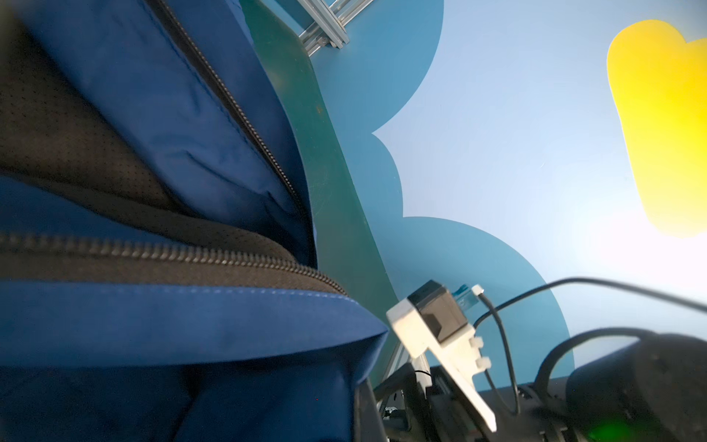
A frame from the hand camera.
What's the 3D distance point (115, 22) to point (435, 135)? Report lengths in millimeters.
564 millimeters.
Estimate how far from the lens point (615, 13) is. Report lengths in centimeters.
42 centimeters.
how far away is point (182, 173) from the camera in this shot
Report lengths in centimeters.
15 centimeters.
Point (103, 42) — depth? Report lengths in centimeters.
12 centimeters.
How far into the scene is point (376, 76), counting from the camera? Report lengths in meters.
0.59 meters.
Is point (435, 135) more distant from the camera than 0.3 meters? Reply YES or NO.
YES.
